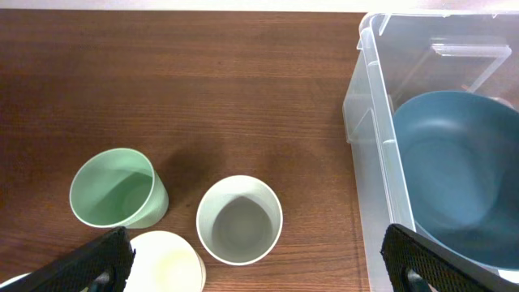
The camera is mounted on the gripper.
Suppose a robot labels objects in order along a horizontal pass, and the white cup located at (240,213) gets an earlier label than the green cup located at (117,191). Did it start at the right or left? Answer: right
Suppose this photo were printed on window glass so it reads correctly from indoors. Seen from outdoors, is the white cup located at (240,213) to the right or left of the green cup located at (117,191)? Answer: left
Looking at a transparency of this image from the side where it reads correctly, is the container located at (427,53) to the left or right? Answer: right
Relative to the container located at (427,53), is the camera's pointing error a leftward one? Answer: yes
